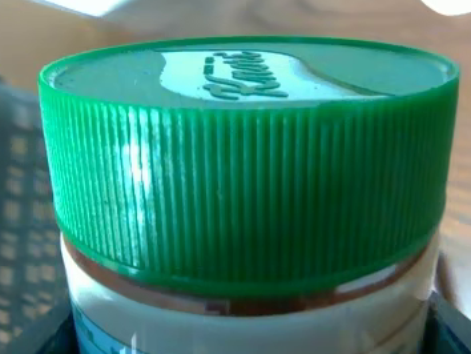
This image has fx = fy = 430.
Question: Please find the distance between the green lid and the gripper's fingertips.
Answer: 5.5 cm

